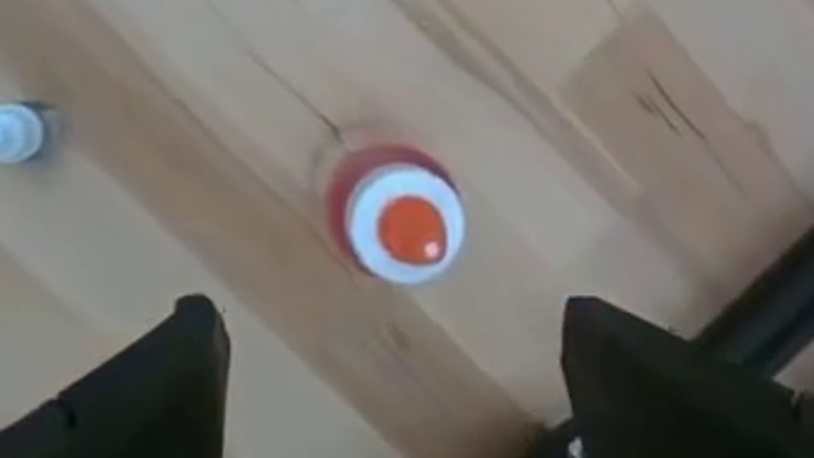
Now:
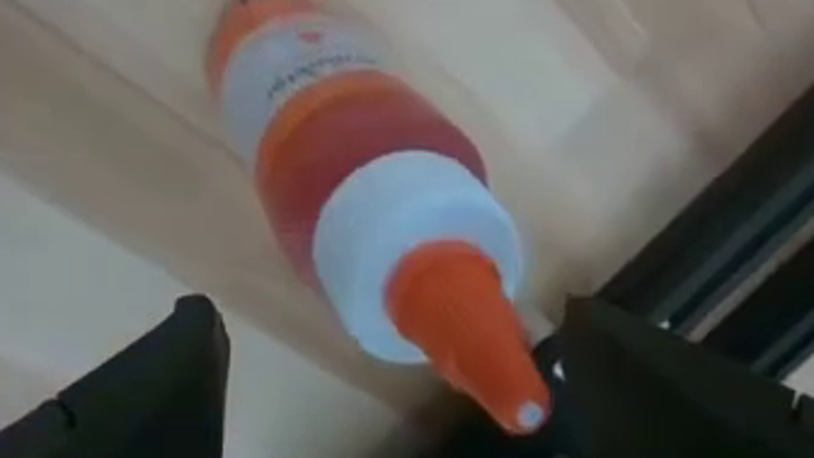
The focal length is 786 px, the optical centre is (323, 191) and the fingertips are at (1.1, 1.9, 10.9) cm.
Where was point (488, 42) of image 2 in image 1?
[514, 179]
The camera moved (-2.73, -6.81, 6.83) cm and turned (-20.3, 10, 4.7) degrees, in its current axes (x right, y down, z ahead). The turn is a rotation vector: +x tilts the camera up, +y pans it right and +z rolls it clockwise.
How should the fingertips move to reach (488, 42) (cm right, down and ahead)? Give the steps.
Match in image 1: (514, 179)
Lens distortion: small
Corrected for the turn = (514, 179) rotated by (20.3, -10, -4.7) degrees = (367, -121)
Parallax in y = -121 − 42 = -163 px
Pixels from centre = -121 − 191 = -312 px
Depth = (focal length × move down − pixels from centre × move ahead) / parallax = (786 × (-6.81) − (-312) × 6.83) / (-163) = (-5352.66 − (-2130.96)) / (-163) = -3221.7 / (-163) = 19.8 cm
Right of the camera = (x − centre x) × depth / focal length = (488 − 323) × 19.8 / 786 = 4.2 cm
Down from the camera = (y − centre y) × depth / focal length = (42 − 191) × 19.8 / 786 = -3.8 cm
Offset = (right, down, depth) − fingertips = (4.2, -3.8, 19.8) − (1.1, 1.9, 10.9) = (3.1, -5.7, 8.9) cm
Between the fingers? no
